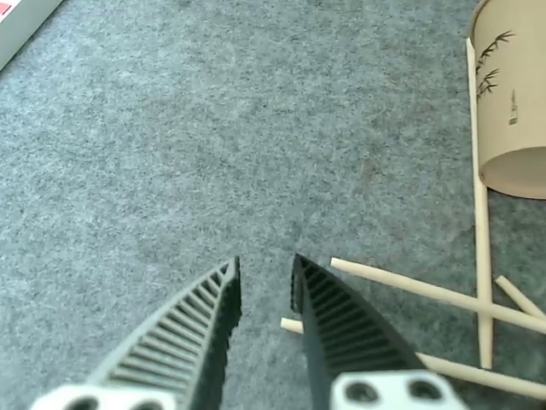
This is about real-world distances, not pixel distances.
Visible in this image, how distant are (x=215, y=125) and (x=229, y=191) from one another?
4.6cm

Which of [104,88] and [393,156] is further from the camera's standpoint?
[104,88]

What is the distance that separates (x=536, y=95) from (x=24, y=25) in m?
0.31

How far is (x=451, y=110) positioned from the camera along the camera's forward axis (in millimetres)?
218

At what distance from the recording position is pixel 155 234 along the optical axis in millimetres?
200

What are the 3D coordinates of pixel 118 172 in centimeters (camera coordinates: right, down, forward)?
(-8.7, -1.8, 21.9)

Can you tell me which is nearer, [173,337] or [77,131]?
[173,337]

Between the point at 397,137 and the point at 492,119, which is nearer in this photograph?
the point at 492,119

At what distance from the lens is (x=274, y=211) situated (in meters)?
0.20

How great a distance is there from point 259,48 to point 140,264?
15.5 cm

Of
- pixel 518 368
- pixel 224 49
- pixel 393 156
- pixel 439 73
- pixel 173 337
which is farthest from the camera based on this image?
pixel 224 49

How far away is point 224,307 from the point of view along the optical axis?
0.11 meters

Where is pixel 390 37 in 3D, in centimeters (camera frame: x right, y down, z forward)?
(7.6, -10.7, 24.6)

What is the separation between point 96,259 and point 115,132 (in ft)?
0.26

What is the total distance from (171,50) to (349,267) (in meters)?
0.18

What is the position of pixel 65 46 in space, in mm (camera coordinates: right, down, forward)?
(-142, -109, 267)

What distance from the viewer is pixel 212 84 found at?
0.792ft

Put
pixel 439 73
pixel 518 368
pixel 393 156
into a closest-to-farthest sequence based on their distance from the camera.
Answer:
pixel 518 368 < pixel 393 156 < pixel 439 73

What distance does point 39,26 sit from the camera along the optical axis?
277 millimetres

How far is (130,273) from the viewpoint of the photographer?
0.19 m

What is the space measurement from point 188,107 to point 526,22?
17.6 centimetres

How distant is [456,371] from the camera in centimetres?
15.8

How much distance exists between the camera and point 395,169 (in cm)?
20.4
